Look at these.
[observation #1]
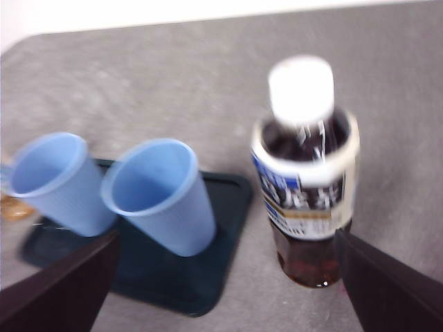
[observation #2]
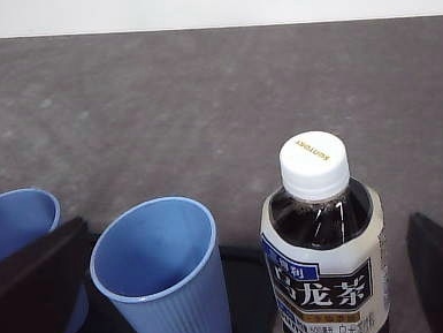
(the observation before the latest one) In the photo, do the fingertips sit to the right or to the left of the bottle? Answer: left
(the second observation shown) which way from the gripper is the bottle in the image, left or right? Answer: right
